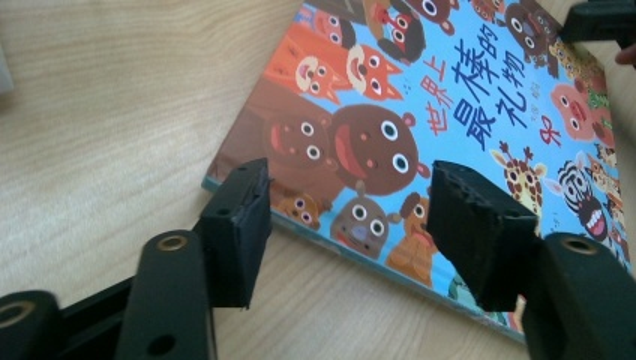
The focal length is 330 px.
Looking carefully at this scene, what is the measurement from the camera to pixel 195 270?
60mm

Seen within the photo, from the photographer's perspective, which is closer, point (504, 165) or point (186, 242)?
point (186, 242)

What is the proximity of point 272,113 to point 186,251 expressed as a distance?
6.4 centimetres

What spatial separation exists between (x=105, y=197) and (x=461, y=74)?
187 millimetres

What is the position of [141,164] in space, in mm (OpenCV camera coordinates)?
(-64, -6, 117)

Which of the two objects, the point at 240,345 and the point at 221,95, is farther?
the point at 221,95

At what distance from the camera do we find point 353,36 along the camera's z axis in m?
0.157

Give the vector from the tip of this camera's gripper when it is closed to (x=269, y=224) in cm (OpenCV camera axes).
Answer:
(-2.4, 1.1, -1.5)

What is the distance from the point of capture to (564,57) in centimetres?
26.3

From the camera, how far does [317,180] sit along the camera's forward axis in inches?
4.55

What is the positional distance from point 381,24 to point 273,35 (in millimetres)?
57

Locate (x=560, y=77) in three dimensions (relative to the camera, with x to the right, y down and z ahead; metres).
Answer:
(0.186, -0.079, 0.247)

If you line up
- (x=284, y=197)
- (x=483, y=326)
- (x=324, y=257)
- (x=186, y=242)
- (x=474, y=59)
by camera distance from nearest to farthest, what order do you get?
1. (x=186, y=242)
2. (x=284, y=197)
3. (x=324, y=257)
4. (x=483, y=326)
5. (x=474, y=59)

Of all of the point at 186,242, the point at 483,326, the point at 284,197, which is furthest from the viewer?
the point at 483,326

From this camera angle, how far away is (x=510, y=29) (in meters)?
0.235

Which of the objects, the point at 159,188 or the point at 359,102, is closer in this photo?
the point at 159,188

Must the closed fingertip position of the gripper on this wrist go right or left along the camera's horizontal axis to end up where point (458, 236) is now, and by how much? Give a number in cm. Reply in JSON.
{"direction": "right", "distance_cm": 2.6}

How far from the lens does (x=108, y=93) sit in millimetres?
120

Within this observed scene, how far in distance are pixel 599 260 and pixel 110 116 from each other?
0.145 meters

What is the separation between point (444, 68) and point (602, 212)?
5.81 inches

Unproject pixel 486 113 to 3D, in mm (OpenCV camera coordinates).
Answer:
(98, -39, 188)

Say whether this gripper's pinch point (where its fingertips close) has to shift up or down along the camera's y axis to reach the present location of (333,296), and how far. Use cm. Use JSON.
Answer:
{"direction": "down", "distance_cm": 4.6}

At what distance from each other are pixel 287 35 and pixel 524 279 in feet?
0.387

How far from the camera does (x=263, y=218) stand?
89mm

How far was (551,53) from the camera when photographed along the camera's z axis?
0.254 m

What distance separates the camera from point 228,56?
0.483 feet

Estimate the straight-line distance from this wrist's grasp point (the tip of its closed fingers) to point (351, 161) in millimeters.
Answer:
18
